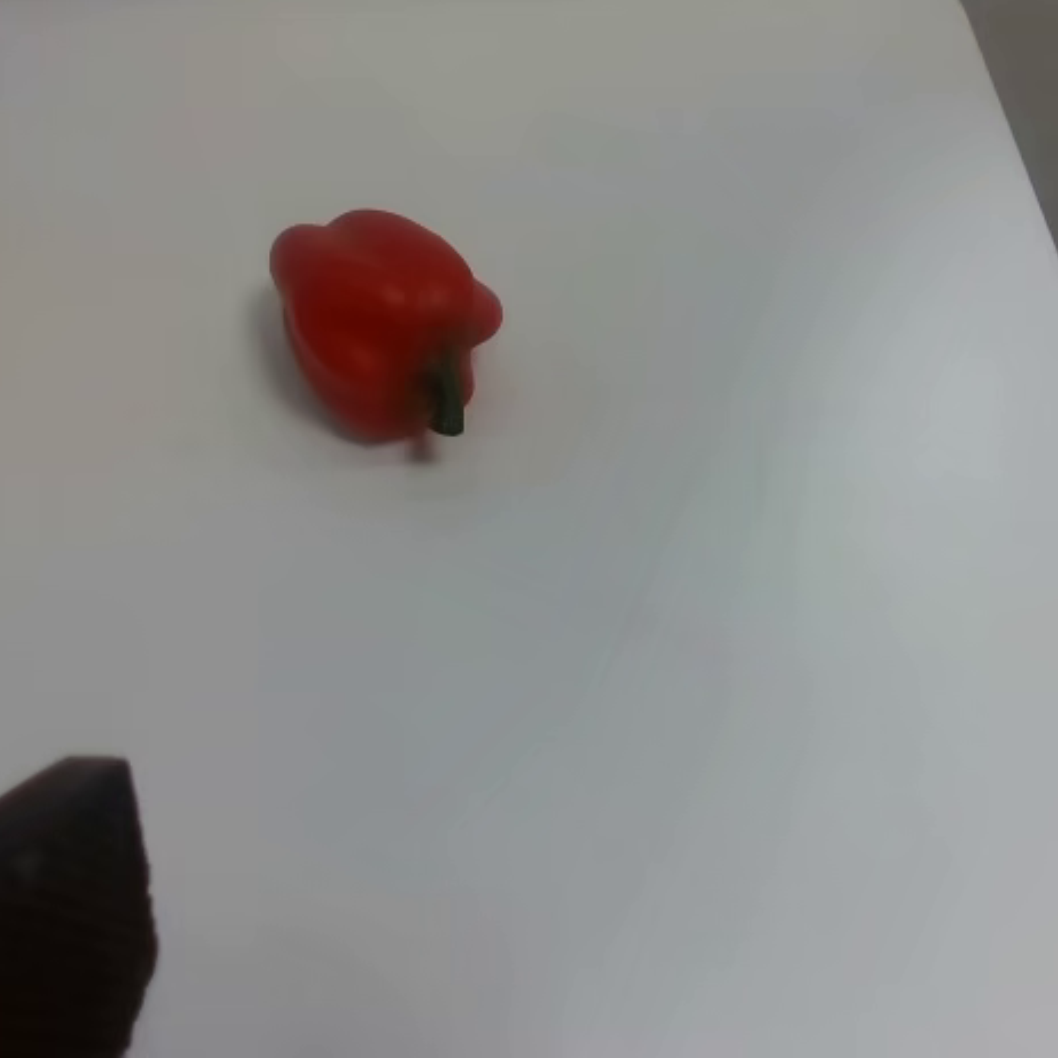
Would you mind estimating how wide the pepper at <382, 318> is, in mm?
64 mm
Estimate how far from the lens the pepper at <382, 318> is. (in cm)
39.8 cm
